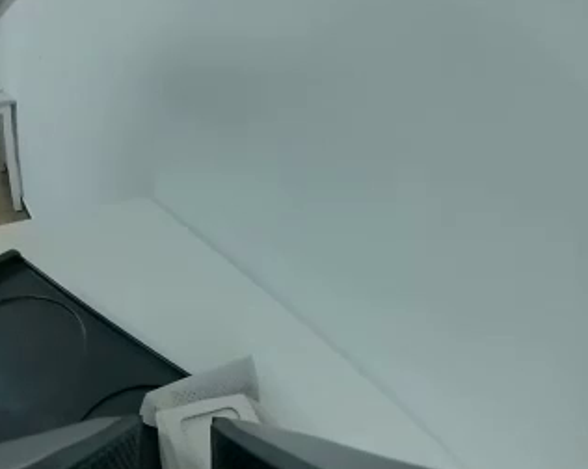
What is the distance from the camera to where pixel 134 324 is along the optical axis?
0.22 metres

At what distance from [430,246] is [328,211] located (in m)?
0.10

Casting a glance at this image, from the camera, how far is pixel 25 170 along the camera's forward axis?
1135mm

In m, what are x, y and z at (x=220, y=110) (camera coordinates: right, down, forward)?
(-0.084, -0.161, 0.346)

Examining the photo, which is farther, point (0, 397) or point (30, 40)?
point (30, 40)

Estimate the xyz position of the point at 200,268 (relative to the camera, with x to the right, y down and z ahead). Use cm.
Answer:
(-11.3, 4.1, 33.0)

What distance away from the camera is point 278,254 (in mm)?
339

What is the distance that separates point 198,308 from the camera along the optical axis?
0.901 feet

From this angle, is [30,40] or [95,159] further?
[30,40]

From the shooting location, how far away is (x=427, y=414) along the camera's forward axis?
0.27 meters

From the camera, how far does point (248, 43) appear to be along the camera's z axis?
1.006 ft

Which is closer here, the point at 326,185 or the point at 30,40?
the point at 326,185

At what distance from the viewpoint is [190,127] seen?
37.6cm

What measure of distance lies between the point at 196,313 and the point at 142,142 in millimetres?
349

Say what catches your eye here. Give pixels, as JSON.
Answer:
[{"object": "small white packet", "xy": [188, 460]}]

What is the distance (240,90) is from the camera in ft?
1.07

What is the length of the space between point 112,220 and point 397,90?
371 millimetres

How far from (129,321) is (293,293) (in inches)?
7.45
